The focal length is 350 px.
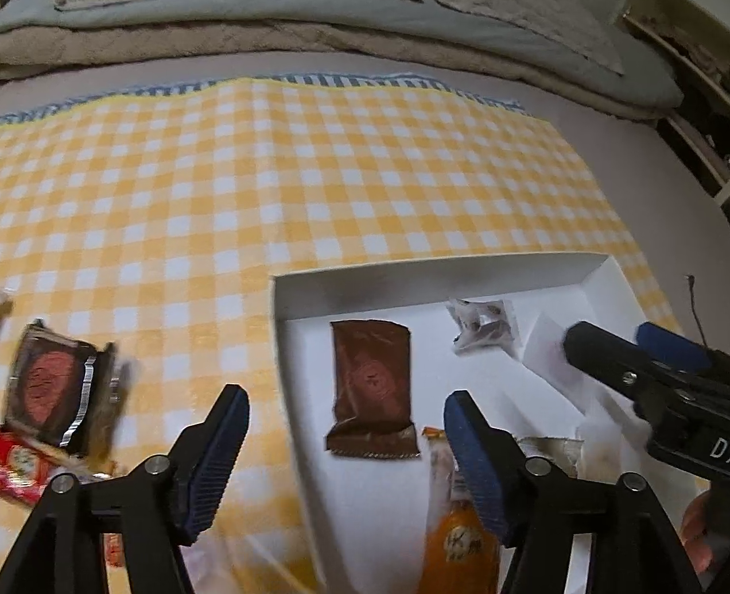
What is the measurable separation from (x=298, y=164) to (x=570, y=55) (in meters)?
0.760

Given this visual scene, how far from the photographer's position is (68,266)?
0.640ft

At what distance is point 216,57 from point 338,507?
58.7 cm

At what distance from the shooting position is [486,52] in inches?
21.90

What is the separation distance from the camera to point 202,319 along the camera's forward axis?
20.4cm

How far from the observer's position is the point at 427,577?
0.484ft

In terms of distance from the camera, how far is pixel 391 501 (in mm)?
171

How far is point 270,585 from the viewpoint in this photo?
0.436ft

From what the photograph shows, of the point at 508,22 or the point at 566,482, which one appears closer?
the point at 566,482

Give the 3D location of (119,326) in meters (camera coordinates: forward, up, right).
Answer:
(0.188, -0.018, -0.155)

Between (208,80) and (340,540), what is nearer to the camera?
(340,540)

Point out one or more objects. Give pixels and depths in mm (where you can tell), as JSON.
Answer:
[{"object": "red packet", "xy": [4, 461]}, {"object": "orange packet", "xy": [460, 562]}, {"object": "dark red-centred packet", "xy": [50, 389], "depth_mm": 130}, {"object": "small clear-wrapped snack", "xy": [483, 323]}, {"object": "brown packet", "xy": [372, 389], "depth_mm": 195}, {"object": "white box", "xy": [598, 274], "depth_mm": 271}]

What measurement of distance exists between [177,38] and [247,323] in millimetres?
509

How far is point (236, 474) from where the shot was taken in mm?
162

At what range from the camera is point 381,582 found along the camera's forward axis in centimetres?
14.5

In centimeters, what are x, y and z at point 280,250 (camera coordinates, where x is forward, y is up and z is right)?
(24.1, 3.2, -5.8)

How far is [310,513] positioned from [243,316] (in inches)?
4.78
